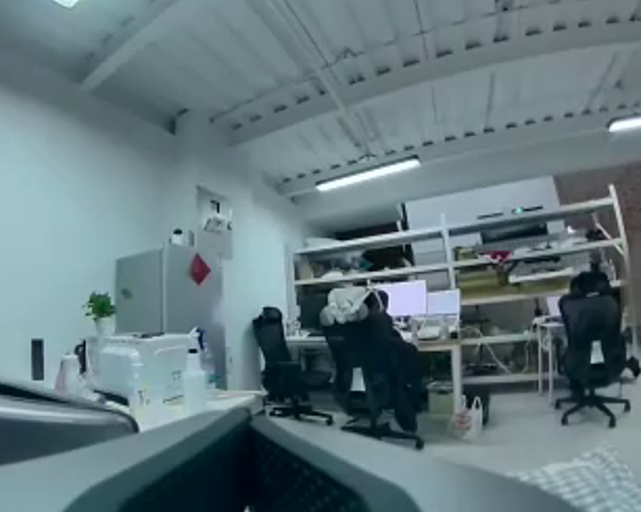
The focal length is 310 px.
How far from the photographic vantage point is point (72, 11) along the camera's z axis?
121.2 centimetres

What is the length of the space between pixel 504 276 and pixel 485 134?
163.6cm

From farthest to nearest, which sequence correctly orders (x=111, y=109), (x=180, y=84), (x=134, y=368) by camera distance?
(x=180, y=84)
(x=111, y=109)
(x=134, y=368)

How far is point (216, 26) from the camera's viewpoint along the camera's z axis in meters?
1.704

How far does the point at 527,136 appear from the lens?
335.5 centimetres

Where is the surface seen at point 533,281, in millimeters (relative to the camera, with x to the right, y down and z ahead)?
(2227, 243, 3085)

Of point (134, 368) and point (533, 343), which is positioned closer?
point (134, 368)

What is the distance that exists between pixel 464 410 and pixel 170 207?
282.2cm

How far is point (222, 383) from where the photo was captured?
6.167ft

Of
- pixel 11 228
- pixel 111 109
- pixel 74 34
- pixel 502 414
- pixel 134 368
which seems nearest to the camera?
pixel 134 368

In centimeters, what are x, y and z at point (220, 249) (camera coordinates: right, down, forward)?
(-85.1, -5.6, 257.8)

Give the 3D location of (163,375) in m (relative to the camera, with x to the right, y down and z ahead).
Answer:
(-0.566, 0.448, 1.014)

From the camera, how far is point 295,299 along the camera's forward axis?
4035 millimetres

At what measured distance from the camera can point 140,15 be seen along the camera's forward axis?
1.405m

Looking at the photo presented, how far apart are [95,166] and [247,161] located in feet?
5.577

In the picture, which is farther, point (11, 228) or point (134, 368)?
point (11, 228)

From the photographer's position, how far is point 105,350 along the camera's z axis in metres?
1.012

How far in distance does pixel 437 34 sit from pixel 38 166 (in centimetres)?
281.1

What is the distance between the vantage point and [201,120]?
256.3 cm

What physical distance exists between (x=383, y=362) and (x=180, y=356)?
135.7 centimetres

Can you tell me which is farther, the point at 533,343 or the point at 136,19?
the point at 533,343

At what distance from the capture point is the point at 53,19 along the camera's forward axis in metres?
1.199

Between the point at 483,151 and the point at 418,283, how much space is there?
1805mm
